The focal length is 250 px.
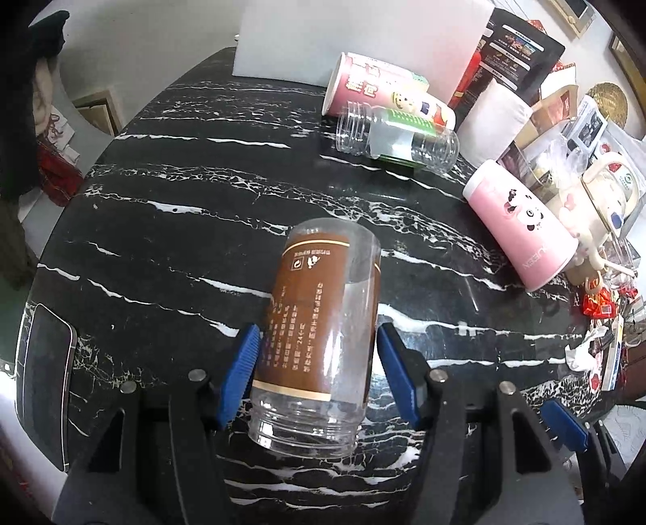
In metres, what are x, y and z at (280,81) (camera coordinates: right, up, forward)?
(-0.060, 0.280, 0.318)

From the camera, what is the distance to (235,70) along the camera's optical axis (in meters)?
0.303

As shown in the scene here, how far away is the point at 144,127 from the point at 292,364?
0.334 metres

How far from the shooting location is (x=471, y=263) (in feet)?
0.707

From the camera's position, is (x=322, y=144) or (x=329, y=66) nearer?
(x=322, y=144)

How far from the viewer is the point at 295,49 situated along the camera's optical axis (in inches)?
10.81

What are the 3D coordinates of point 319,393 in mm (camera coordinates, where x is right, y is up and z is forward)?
(0, -56, 93)

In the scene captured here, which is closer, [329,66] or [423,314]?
[423,314]

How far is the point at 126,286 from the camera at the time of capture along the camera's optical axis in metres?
0.149

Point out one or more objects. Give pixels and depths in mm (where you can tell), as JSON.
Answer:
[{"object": "clear jar", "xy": [319, 343]}, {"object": "black marbled worktop", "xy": [162, 226], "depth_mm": 176}]

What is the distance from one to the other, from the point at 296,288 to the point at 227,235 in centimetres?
9.6

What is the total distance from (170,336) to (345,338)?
4.72 inches

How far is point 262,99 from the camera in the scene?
283 millimetres

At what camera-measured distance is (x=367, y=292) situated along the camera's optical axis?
0.121 m

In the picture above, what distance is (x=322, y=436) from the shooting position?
0.086 m

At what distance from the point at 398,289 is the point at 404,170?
0.483 feet

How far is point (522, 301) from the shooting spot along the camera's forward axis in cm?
20.8
